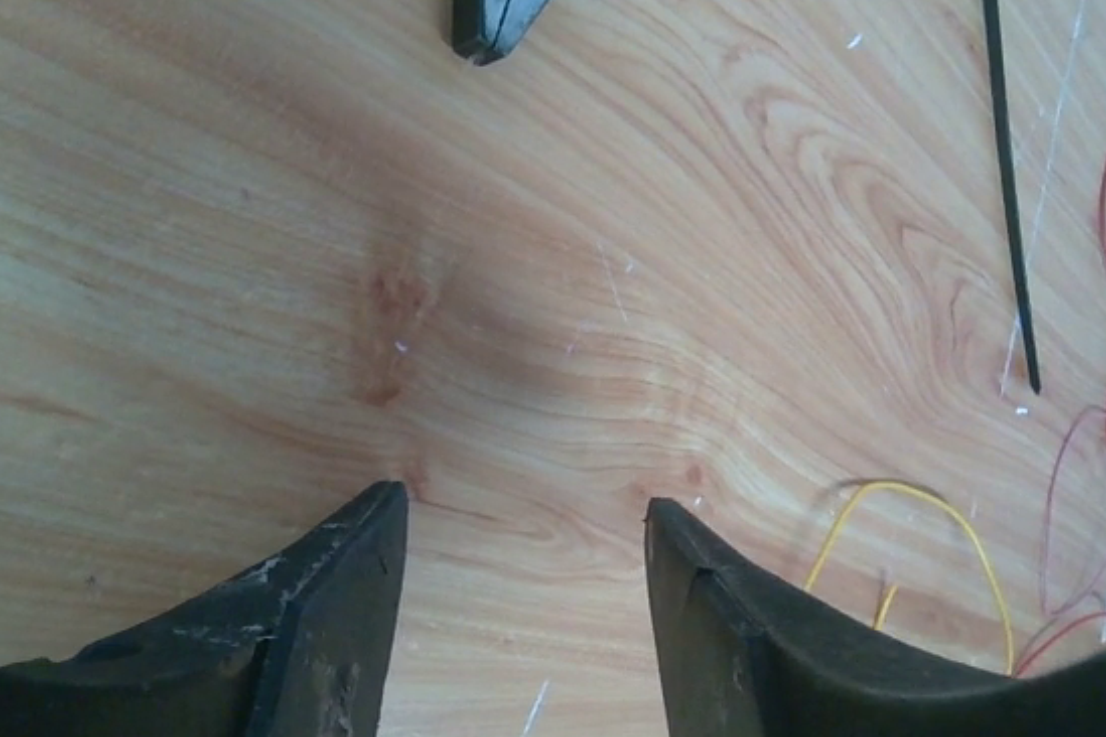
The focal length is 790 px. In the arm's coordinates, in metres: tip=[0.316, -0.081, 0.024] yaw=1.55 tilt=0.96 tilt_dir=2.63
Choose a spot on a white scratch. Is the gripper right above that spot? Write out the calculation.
White scratch: pixel (536, 707)
Where the gripper would land: (477, 496)
Gap right in the image ≈ 0.018 m
Gap up in the image ≈ -0.051 m
Image right, in the arm's axes = (cos(yaw), sin(yaw)) = (cos(1.55), sin(1.55)) = (0.021, 1.000)
Image up, in the arm's axes = (-sin(yaw), cos(yaw)) = (-1.000, 0.021)
Move = gap right × image right + gap up × image up = 0.018 × (0.021, 1.000) + (-0.051) × (-1.000, 0.021) = (0.051, 0.017) m
New position = tip + move = (0.316, -0.081) + (0.051, 0.017) = (0.367, -0.064) m
Length of the move = √(0.051² + 0.017²) = 0.054 m
Lined up (within 0.02 m)? 0.054 ≥ 0.02, so no
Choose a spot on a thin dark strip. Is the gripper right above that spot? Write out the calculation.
Thin dark strip: pixel (1020, 272)
Where the gripper would land: (477, 496)
Gap right in the image ≈ 0.226 m
Gap up in the image ≈ 0.063 m
Image right, in the arm's axes = (cos(yaw), sin(yaw)) = (cos(1.55), sin(1.55)) = (0.021, 1.000)
Image up, in the arm's axes = (-sin(yaw), cos(yaw)) = (-1.000, 0.021)
Move = gap right × image right + gap up × image up = 0.226 × (0.021, 1.000) + 0.063 × (-1.000, 0.021) = (-0.058, 0.227) m
New position = tip + move = (0.316, -0.081) + (-0.058, 0.227) = (0.258, 0.146) m
Length of the move = √((-0.058)² + 0.227²) = 0.234 m
Lined up (within 0.02 m)? 0.234 ≥ 0.02, so no
